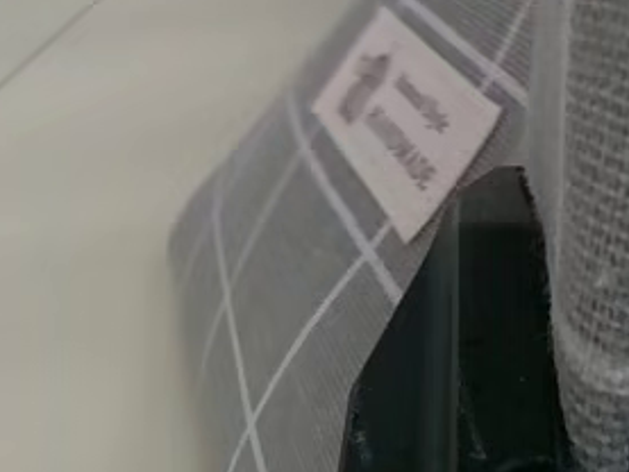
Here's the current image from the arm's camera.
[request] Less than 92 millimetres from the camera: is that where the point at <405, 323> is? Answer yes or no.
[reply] yes
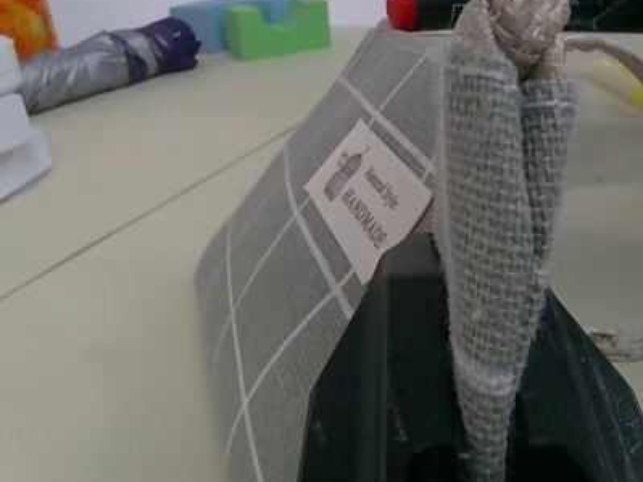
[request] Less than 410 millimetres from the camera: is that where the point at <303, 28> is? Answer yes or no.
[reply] no
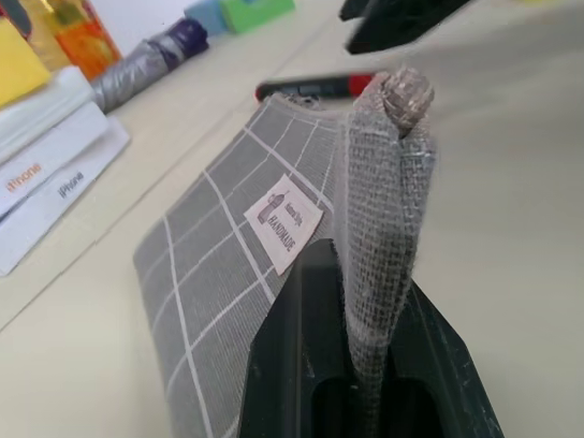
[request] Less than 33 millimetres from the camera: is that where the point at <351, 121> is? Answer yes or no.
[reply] no
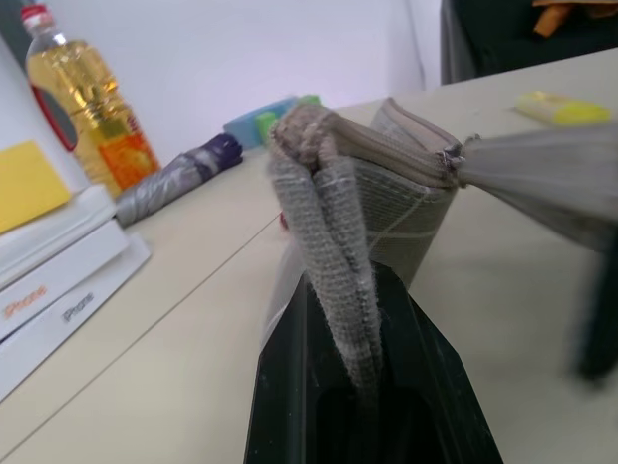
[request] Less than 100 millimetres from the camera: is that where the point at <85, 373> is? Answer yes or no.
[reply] no
